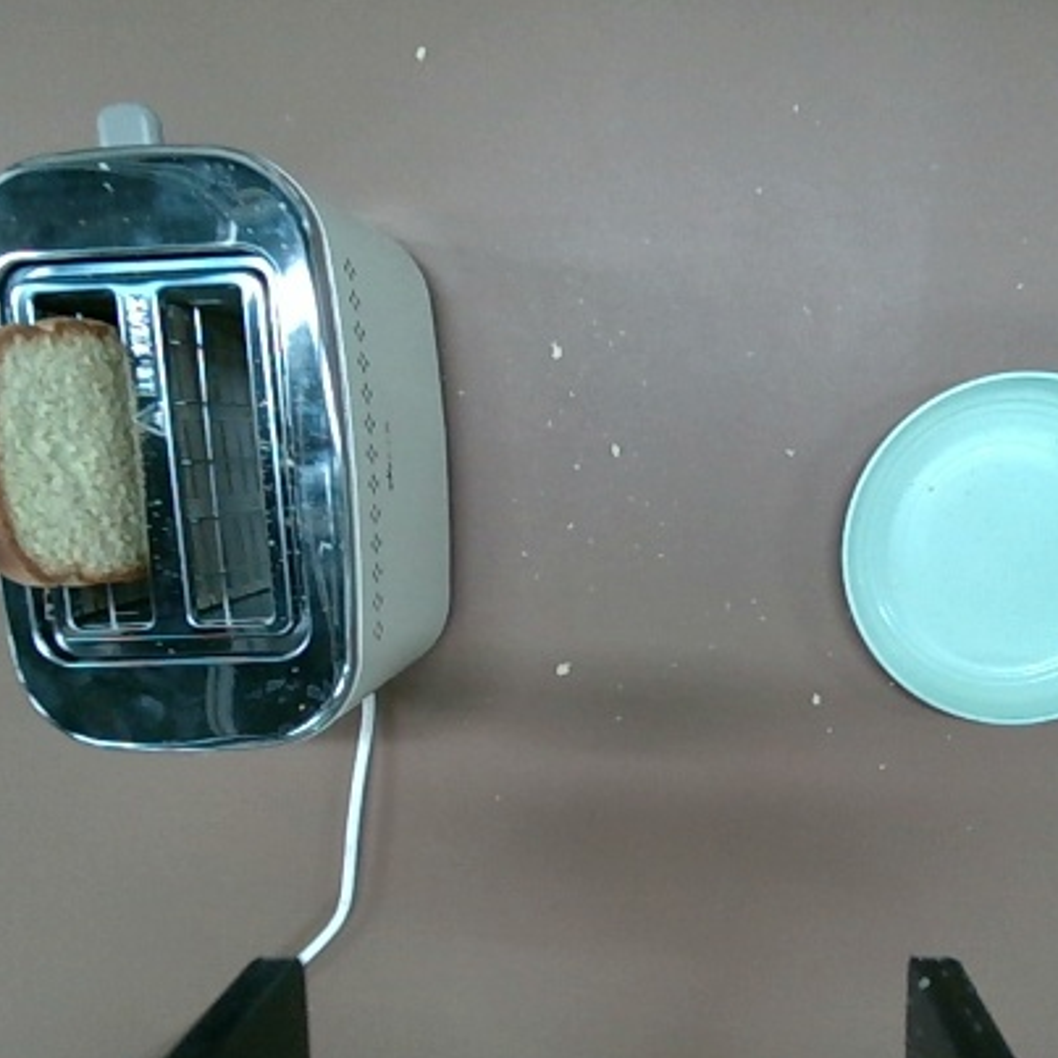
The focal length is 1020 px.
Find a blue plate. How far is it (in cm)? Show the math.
Pixel: (1019, 542)
Endpoints: (1021, 374), (1021, 723)
Span in the image = 723 - 374 = 349 px
Real span: about 19.8 cm
Distance from the camera = focal length * real span / span in the image = 1020 * 19.8 / 349 = 57.9 cm
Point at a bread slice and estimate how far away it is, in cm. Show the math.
Pixel: (40, 400)
Endpoints: (30, 327), (59, 583)
Span in the image = sqrt((59 - 30)^2 + (583 - 327)^2) = 258 px
Real span: about 9.8 cm
Distance from the camera = focal length * real span / span in the image = 1020 * 9.8 / 258 = 38.7 cm
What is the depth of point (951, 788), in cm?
60.9
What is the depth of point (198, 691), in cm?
42.3
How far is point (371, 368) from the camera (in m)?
0.450
